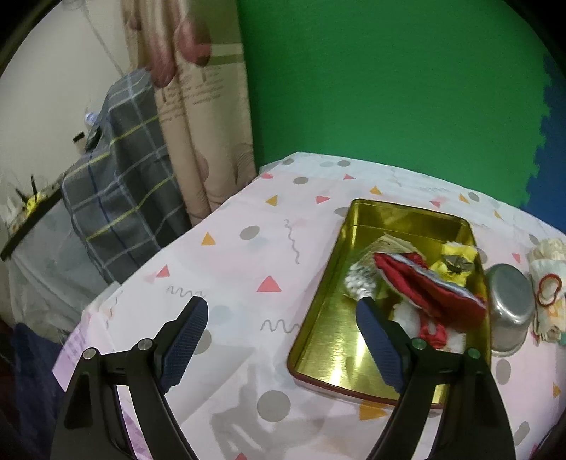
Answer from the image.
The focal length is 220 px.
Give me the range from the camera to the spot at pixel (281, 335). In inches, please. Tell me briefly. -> 8.1 inches from the camera.
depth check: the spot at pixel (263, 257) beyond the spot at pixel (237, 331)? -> yes
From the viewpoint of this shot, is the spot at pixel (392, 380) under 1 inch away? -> no
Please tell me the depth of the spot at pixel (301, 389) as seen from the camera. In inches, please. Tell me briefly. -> 6.4 inches or so.
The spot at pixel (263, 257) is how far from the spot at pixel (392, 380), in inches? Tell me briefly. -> Somewhere around 9.4 inches.
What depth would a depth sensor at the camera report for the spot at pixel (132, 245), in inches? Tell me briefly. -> 22.7 inches or so.
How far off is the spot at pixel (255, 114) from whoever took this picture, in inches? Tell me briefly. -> Somewhere near 23.0 inches.
